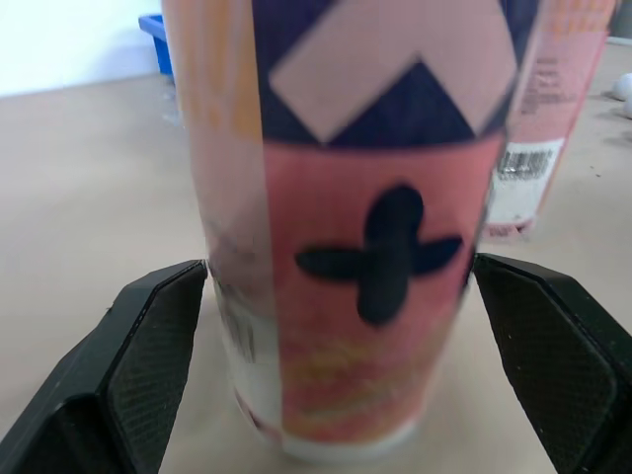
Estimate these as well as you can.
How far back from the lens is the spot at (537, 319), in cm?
It's roughly 7 centimeters from the lens.
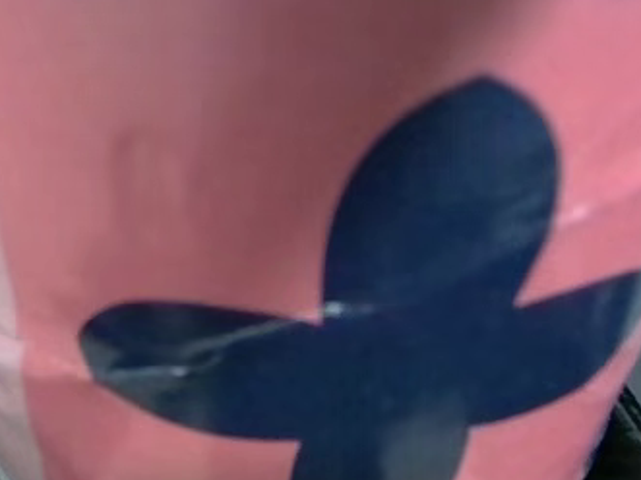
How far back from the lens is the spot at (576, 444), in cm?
It's roughly 6 centimeters from the lens.
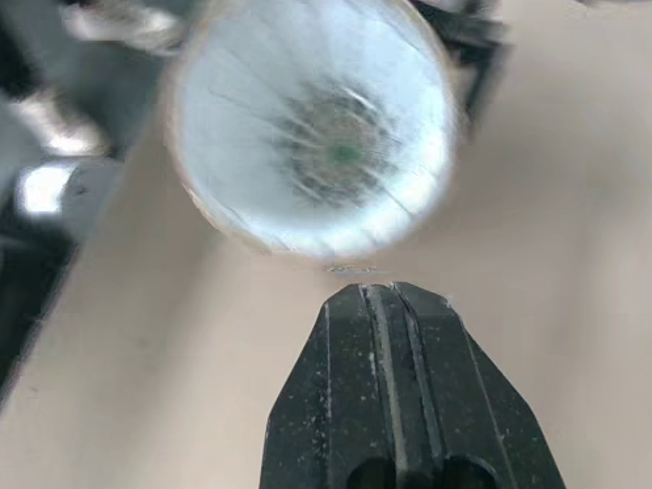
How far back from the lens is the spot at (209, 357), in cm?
It's roughly 25 centimeters from the lens.
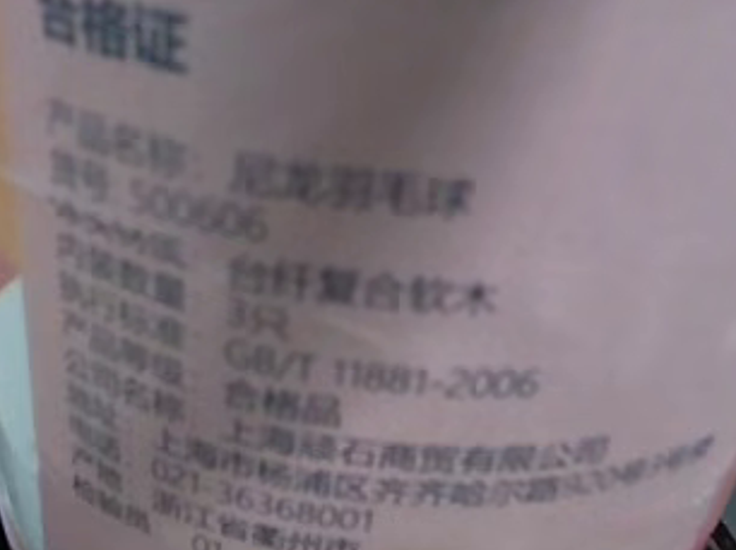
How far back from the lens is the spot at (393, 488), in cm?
It's roughly 5 centimeters from the lens.
